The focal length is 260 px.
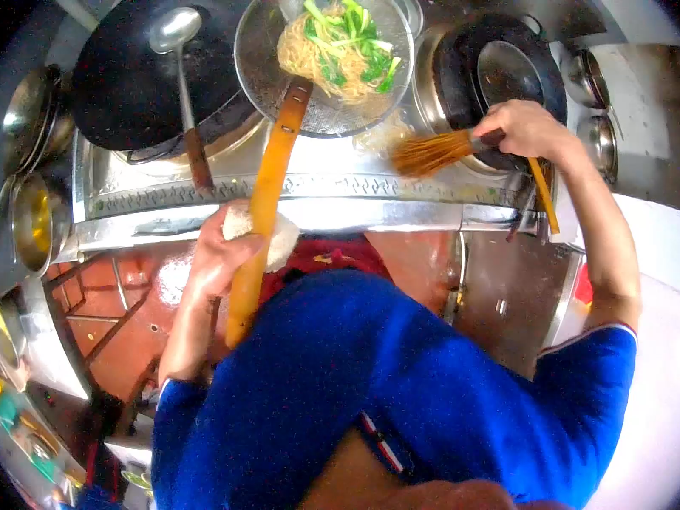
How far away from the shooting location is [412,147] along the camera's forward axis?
0.489 meters

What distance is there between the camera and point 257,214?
30.8cm

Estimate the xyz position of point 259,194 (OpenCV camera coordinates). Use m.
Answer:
(-0.099, -0.075, 0.308)

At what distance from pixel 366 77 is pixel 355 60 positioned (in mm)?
38

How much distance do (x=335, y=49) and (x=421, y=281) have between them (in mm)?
1595

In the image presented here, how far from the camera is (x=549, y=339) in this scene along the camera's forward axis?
885mm

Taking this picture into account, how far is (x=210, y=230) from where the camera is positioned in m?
0.289

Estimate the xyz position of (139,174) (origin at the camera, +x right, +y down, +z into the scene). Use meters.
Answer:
(-0.498, -0.201, 0.486)

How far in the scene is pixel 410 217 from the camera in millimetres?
611

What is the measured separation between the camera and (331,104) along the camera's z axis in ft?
1.234

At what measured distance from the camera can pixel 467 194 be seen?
689mm

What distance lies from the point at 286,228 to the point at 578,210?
40.3cm

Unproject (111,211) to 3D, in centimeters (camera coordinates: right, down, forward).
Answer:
(-58.1, -11.4, 46.7)

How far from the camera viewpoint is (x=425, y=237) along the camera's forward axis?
1.839 meters

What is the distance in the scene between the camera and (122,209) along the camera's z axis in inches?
19.03

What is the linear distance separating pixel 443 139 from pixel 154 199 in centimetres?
65.5
